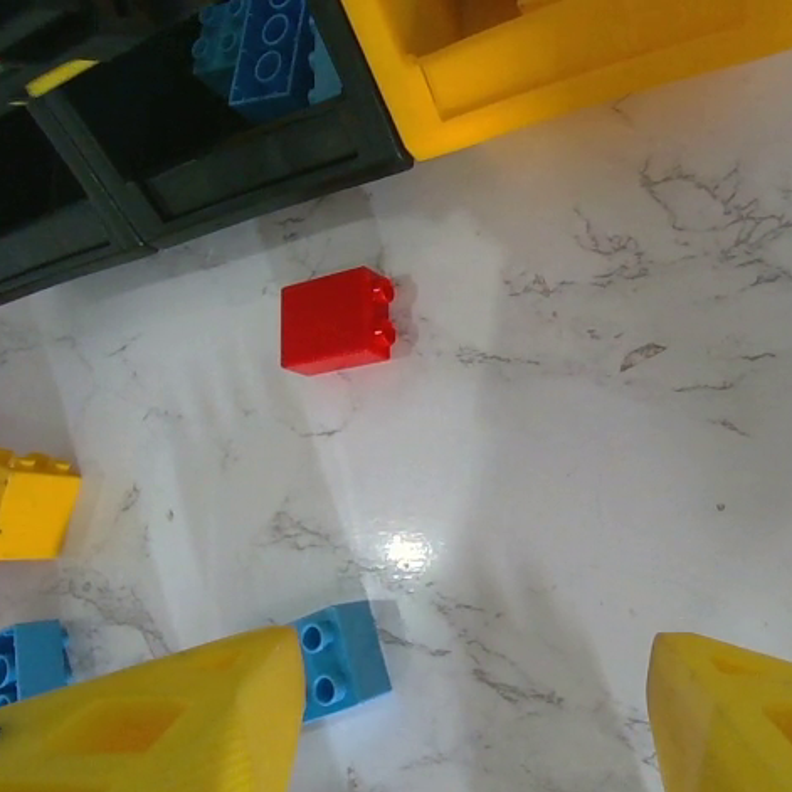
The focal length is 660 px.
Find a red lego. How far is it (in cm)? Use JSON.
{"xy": [335, 315], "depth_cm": 23.6}
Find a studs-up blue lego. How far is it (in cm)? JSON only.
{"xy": [19, 663], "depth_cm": 26.6}
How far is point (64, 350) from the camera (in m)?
0.325
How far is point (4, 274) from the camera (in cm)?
30.0
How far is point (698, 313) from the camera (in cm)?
19.7
